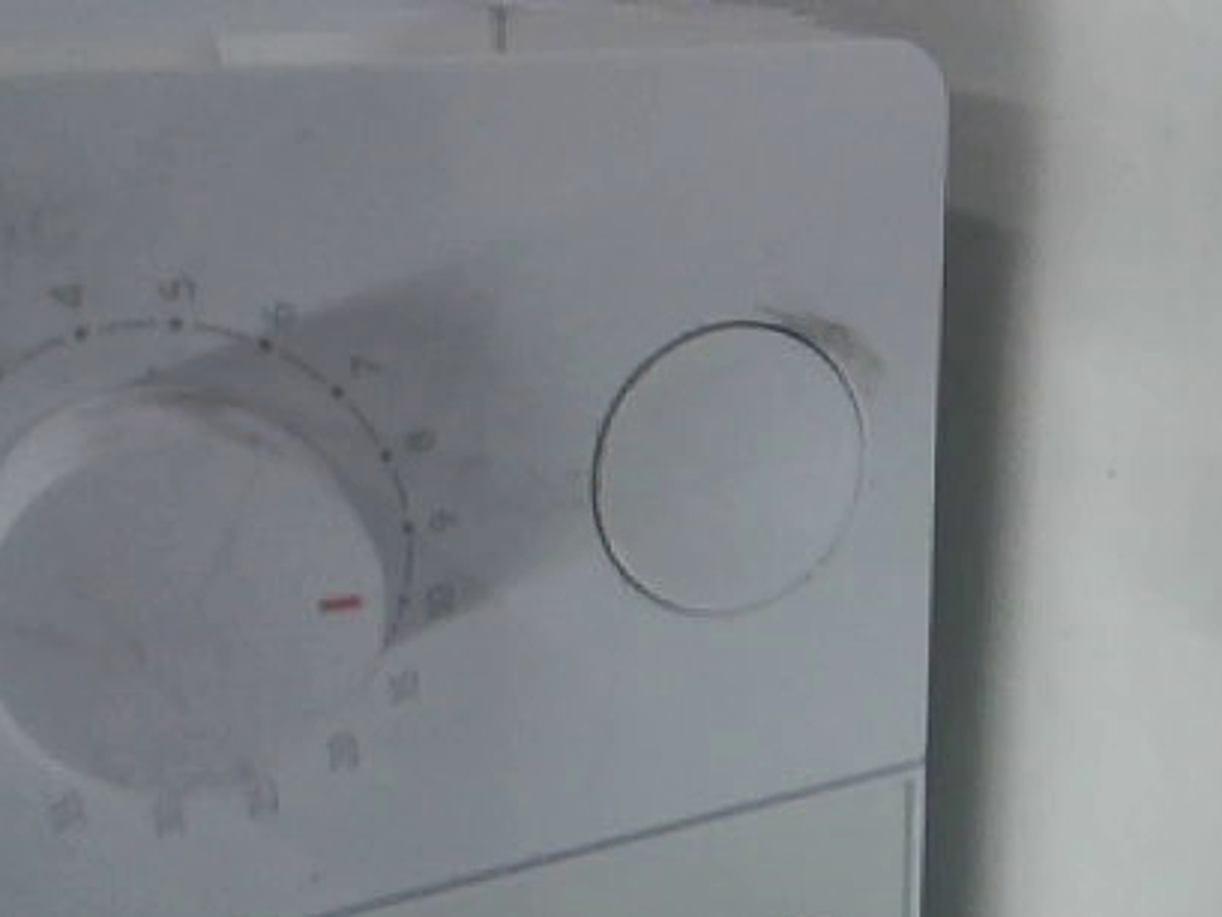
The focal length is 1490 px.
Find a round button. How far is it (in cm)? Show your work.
Location: (732, 468)
Endpoints: (729, 322), (729, 615)
Apparent size = 615 - 322 = 293 px
Actual size: about 3.5 cm
Depth = focal length * actual size / apparent size = 1490 * 3.5 / 293 = 17.8 cm
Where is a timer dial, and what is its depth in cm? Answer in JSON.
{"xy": [175, 585], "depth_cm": 13.9}
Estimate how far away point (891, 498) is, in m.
0.186
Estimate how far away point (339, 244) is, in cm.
14.9
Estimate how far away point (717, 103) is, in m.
0.160
